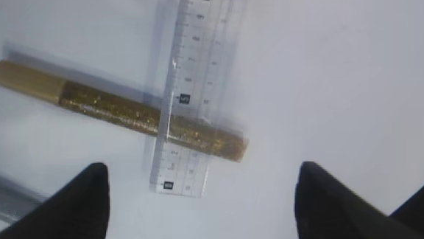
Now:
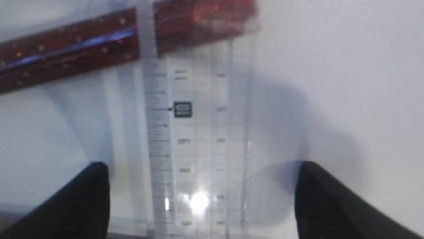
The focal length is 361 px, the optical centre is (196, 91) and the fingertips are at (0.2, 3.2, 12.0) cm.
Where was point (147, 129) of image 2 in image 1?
[178, 4]
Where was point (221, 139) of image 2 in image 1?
[224, 19]
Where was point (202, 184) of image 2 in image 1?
[205, 51]
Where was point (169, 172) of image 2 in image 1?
[186, 38]
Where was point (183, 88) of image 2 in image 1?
out of view
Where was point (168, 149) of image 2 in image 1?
[189, 20]
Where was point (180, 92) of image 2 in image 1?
out of view
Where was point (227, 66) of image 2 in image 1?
out of view
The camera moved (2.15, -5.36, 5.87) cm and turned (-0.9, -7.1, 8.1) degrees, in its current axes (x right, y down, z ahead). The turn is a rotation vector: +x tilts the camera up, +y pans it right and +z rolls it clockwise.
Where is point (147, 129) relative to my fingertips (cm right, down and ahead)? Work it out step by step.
Same point in image 1: (178, 4)
Lens distortion: small
With the camera's turn undone = (178, 4) rotated by (0.9, 7.1, -8.1) degrees = (210, -2)
Shift in y = -2 - 129 = -131 px
Pixels from centre = -2 - 91 = -93 px
Depth = (focal length × move down - pixels from centre × move ahead) / shift = (361 × (-5.36) - (-93) × 5.87) / (-131) = (-1934.96 - (-545.91)) / (-131) = -1389.05 / (-131) = 10.6 cm
Right of the camera = (x - centre x) × depth / focal length = (147 - 196) × 10.6 / 361 = -1.4 cm
Down from the camera = (y - centre y) × depth / focal length = (129 - 91) × 10.6 / 361 = 1.1 cm
Offset = (right, down, depth) - fingertips = (-1.4, 1.1, 10.6) - (0.2, 3.2, 12.0) = (-1.6, -2.1, -1.4) cm
Between the fingers? no
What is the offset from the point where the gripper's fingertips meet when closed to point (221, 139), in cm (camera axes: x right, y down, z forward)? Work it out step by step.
Same point in image 1: (224, 19)
Lens distortion: small
With the camera's turn undone = (224, 19) rotated by (0.9, 7.1, -8.1) degrees = (259, 5)
Shift in y = 5 - 139 = -134 px
Pixels from centre = 5 - 91 = -86 px
Depth = (focal length × move down - pixels from centre × move ahead) / shift = (361 × (-5.36) - (-86) × 5.87) / (-134) = (-1934.96 - (-504.82)) / (-134) = -1430.14 / (-134) = 10.7 cm
Right of the camera = (x - centre x) × depth / focal length = (221 - 196) × 10.7 / 361 = 0.7 cm
Down from the camera = (y - centre y) × depth / focal length = (139 - 91) × 10.7 / 361 = 1.4 cm
Offset = (right, down, depth) - fingertips = (0.7, 1.4, 10.7) - (0.2, 3.2, 12.0) = (0.5, -1.8, -1.3) cm
Between the fingers? no
